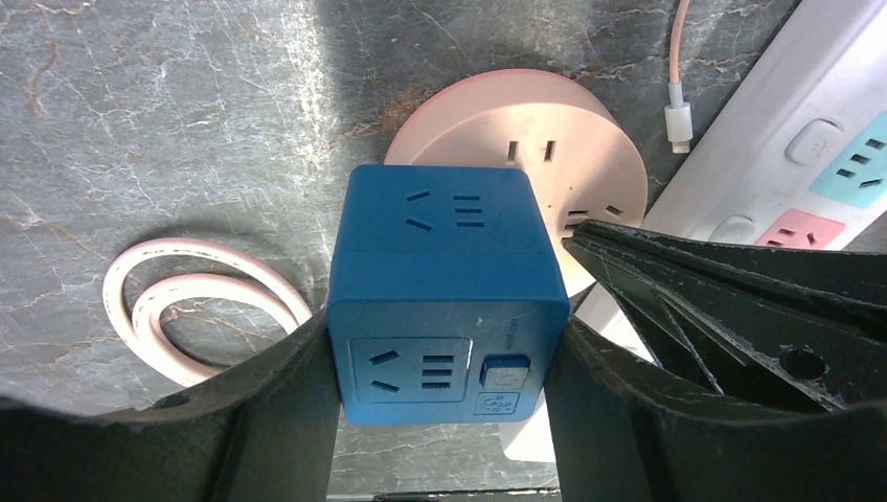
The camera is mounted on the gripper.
Is the blue cube plug narrow enough for gripper fingers that max out at 10 cm? Reply YES or NO.
YES
Right or left? Which way must the white power strip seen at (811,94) be moved for it to appear horizontally centred in the photo?
left
The blue cube plug remains still. In the picture, must the round socket travel down or up to get to it?
down
